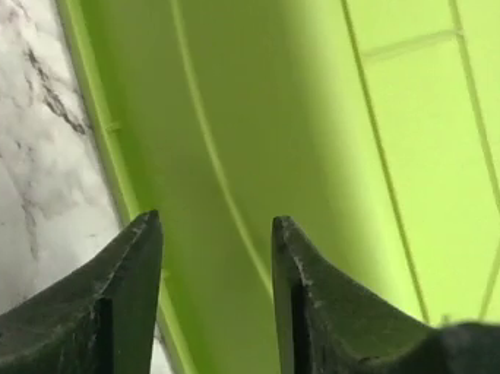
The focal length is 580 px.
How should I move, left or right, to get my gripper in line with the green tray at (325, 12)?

right

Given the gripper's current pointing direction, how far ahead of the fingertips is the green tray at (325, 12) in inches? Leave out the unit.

1.7

